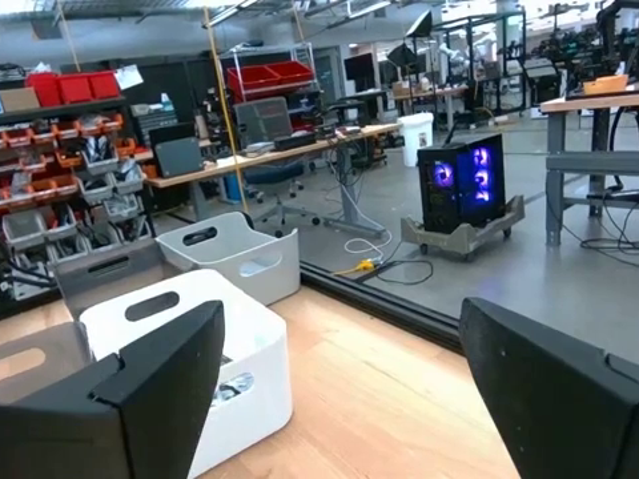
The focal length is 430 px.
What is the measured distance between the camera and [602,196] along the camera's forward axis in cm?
242.3

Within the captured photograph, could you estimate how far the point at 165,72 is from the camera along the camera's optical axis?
3.93 metres

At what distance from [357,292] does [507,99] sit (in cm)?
473.9

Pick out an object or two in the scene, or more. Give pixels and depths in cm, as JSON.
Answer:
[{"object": "lit computer tower", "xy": [467, 180], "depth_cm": 254.6}, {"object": "desk", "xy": [310, 147], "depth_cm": 268.7}]

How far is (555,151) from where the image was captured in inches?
92.88

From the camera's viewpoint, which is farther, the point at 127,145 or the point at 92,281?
the point at 127,145

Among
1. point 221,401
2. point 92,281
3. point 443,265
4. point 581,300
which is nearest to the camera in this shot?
point 221,401

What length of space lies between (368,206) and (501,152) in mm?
1190

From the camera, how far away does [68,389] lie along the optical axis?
60mm

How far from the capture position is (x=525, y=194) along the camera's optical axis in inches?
130.61

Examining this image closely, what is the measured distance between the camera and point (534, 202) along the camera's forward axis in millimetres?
3148

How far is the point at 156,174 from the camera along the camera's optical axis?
2.27 metres

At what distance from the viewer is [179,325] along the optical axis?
0.279ft

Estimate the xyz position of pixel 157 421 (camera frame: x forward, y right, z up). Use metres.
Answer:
(0.068, -0.026, -0.029)

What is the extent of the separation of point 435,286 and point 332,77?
305.4 centimetres

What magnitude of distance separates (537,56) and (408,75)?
4.103ft

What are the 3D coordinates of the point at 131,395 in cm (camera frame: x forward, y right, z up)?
(6.0, -2.7, -2.2)

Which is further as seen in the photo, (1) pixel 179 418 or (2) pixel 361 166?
(2) pixel 361 166
